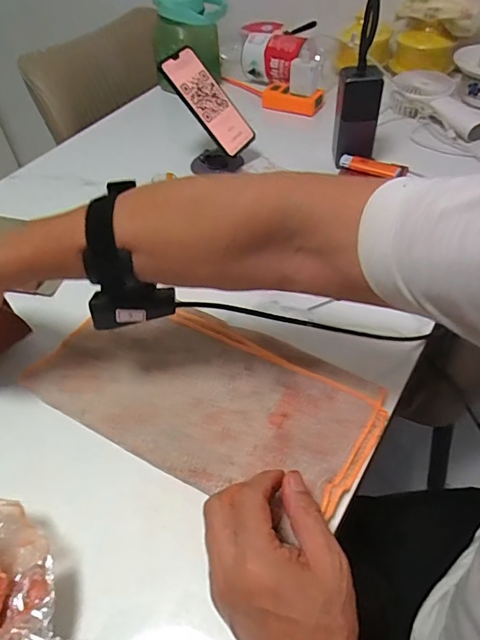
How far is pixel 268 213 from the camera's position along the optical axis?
0.961 feet

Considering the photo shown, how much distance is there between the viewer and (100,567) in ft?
1.175

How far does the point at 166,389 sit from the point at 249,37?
2.327 ft

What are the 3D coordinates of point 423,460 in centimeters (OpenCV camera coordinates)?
(50.7, 38.6, 127.2)

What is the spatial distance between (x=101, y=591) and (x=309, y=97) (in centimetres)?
76.8

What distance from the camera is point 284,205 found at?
0.289 metres

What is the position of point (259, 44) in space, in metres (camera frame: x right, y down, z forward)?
(0.035, -0.498, 0.827)

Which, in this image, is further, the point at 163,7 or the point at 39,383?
the point at 163,7

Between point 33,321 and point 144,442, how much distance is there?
0.695ft

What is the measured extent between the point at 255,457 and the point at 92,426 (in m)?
0.155

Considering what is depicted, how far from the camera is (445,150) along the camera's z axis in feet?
2.311

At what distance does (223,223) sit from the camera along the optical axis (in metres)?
0.304

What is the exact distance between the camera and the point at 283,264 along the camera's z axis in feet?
1.014

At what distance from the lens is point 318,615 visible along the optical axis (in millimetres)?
267

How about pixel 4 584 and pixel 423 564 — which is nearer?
pixel 4 584

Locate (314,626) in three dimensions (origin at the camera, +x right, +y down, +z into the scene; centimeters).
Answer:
(4.3, 17.7, 26.4)

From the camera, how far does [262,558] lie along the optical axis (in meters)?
0.277

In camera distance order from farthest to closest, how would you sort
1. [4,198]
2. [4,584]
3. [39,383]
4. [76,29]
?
[76,29]
[4,198]
[39,383]
[4,584]

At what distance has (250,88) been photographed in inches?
34.23

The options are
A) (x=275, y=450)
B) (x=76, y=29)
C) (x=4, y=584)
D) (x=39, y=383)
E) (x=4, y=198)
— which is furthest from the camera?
(x=76, y=29)

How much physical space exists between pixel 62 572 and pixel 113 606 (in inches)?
1.80

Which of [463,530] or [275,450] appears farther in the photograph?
[463,530]

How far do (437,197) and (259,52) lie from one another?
733 mm
